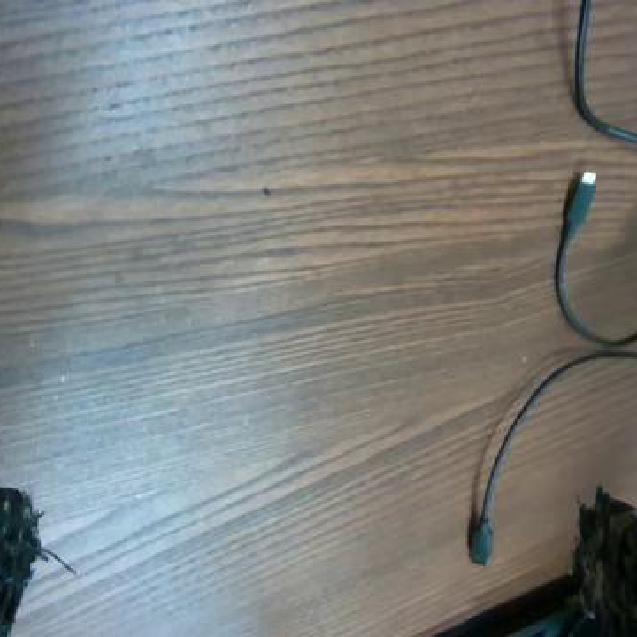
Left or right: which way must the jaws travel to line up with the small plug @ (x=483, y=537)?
Right
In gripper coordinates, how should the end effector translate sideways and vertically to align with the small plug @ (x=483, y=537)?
5.0 in to the right, 10.3 in down
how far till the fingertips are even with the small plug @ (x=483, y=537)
9.6 in
